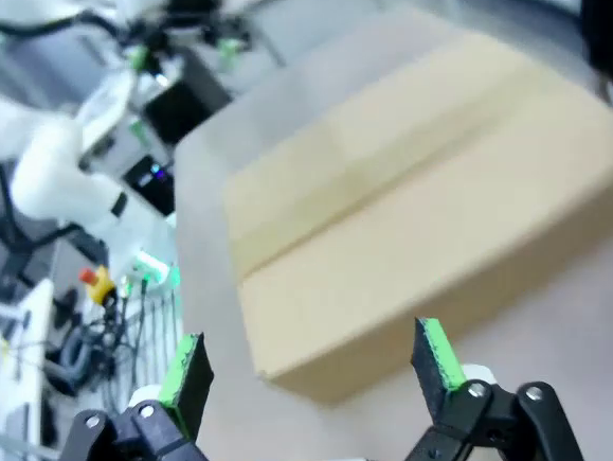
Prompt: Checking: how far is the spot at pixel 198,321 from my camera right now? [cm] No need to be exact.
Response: Maybe 47 cm.

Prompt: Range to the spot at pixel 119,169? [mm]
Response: Close to 2859 mm.

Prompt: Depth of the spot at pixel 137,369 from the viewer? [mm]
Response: Roughly 678 mm.

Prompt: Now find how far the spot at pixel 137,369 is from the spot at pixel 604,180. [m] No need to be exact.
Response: 0.78 m

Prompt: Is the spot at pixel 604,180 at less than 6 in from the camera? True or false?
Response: False

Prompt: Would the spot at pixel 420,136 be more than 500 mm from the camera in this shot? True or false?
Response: False

